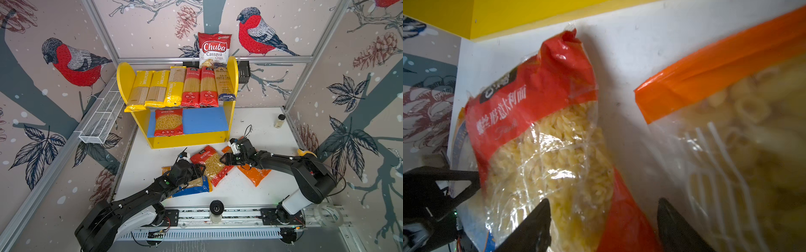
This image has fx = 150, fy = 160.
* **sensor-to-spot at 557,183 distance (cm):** 10.5
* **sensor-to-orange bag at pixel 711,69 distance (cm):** 7.6
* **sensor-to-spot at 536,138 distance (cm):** 11.6
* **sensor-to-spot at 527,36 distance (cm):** 21.4
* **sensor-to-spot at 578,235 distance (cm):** 9.5
